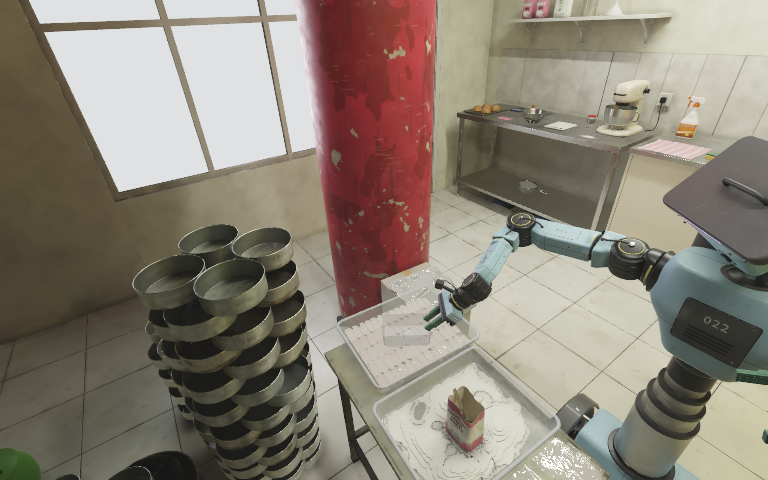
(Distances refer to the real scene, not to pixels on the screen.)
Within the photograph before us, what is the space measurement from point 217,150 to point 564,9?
9.635 feet

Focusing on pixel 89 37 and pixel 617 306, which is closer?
pixel 89 37

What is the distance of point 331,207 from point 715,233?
151.7 centimetres

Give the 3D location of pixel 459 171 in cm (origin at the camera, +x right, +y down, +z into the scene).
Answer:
(81.1, -73.6, 382.3)

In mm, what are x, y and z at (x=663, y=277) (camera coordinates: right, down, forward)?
(714, 96, 909)

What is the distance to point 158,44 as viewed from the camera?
222.7 centimetres

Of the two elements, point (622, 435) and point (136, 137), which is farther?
point (136, 137)

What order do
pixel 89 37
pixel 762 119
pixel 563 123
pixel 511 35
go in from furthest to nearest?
1. pixel 511 35
2. pixel 563 123
3. pixel 762 119
4. pixel 89 37

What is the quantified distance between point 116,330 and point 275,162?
5.358ft

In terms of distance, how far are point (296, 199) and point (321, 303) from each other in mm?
1052

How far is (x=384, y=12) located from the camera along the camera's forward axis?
1350mm

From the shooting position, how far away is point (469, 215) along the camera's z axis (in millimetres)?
3577

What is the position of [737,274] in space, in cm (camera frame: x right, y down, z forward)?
(81.6, 8.0, 82.2)

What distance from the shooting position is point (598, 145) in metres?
2.523

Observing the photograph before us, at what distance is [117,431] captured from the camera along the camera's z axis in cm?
179.4

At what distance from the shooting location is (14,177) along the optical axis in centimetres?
205.2

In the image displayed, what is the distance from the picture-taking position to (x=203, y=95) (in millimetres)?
2476

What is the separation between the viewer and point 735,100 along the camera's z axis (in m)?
2.322

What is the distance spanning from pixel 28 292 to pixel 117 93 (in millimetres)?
1414

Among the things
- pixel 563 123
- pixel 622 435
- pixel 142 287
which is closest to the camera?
pixel 142 287

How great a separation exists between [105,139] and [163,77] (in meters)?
0.540

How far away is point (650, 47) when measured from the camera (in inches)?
102.17

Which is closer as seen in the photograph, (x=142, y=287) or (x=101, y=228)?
(x=142, y=287)
